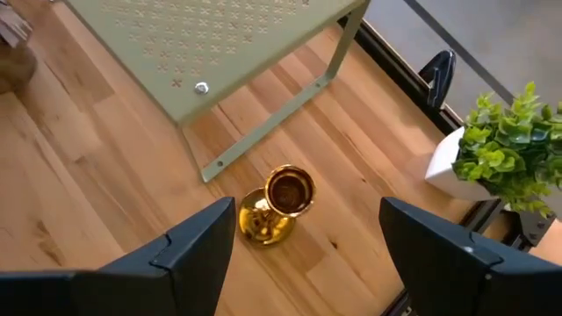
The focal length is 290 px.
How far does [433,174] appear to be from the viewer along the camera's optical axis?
0.351m

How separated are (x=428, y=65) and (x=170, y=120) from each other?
1.240 ft

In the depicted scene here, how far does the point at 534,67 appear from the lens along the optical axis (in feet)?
5.465

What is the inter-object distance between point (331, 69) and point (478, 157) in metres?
0.201

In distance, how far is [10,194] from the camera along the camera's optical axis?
0.289 metres

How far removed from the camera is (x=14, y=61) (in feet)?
1.009

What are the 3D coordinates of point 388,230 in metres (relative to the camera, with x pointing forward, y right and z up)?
(0.099, 0.036, -0.025)

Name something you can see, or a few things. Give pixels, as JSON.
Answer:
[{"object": "gold candle holder", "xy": [280, 206]}]

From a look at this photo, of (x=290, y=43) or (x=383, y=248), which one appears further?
(x=383, y=248)

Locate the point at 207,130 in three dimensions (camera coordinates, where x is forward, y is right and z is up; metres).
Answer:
(0.345, -0.096, 0.033)

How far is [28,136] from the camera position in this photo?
1.016 ft

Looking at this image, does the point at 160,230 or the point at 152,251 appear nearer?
the point at 152,251

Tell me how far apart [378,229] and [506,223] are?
0.555 ft

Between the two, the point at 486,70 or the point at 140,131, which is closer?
the point at 140,131

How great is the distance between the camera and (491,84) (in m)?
1.569

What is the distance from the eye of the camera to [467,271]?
6.3cm

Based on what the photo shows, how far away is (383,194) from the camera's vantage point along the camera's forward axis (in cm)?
35.6

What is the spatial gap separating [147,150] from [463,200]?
15.61 inches
